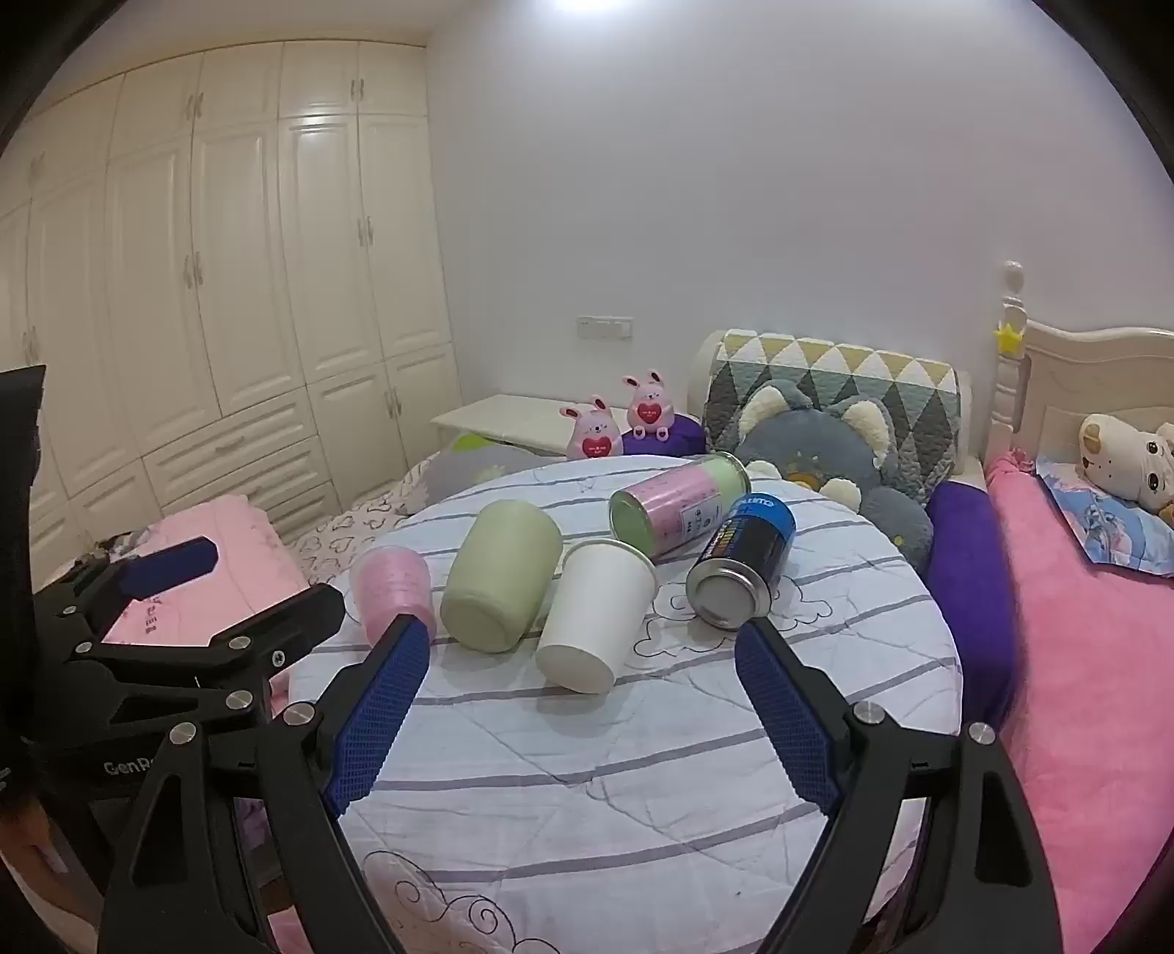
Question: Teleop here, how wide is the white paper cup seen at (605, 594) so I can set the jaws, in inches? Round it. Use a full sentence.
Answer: The breadth of the white paper cup seen at (605, 594) is about 2 in.

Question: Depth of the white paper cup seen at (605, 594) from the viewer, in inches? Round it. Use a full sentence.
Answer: Along the camera's viewing axis, the white paper cup seen at (605, 594) is 11 in out.

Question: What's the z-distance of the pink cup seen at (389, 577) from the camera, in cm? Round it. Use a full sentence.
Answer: The camera sees the pink cup seen at (389, 577) at a depth of 31 cm.

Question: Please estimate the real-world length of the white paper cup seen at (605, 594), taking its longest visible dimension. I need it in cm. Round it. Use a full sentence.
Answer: The longest measurement of the white paper cup seen at (605, 594) is around 10 cm.

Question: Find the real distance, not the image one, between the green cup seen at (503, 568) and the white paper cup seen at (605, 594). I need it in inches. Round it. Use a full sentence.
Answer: The direct distance between the green cup seen at (503, 568) and the white paper cup seen at (605, 594) works out to 3 in.

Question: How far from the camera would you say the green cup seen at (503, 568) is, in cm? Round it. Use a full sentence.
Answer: The z-distance from the camera to the green cup seen at (503, 568) is 31 cm.

